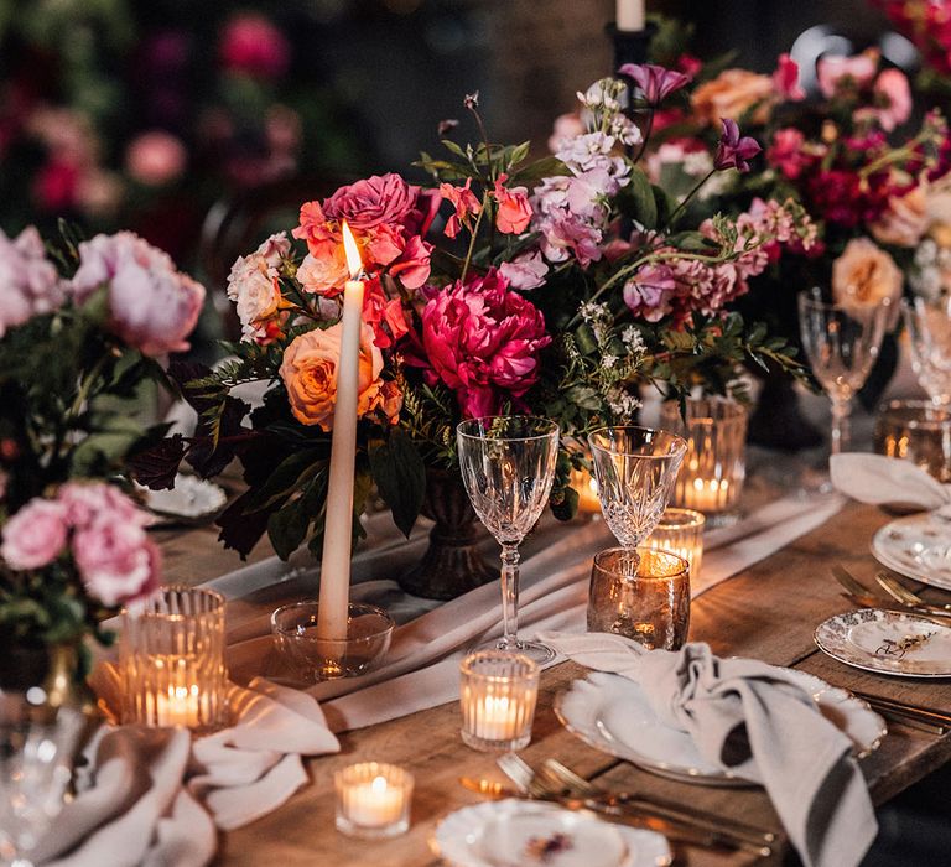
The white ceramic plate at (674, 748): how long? My estimate is 25 cm.
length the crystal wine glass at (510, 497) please 19 cm.
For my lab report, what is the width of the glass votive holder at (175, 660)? Maybe 8 cm.
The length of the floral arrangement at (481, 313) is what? I'd guess 62 cm.
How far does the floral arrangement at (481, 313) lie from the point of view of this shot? Its depth is about 184 cm.
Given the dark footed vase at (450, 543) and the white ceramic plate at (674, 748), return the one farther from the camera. It's the dark footed vase.
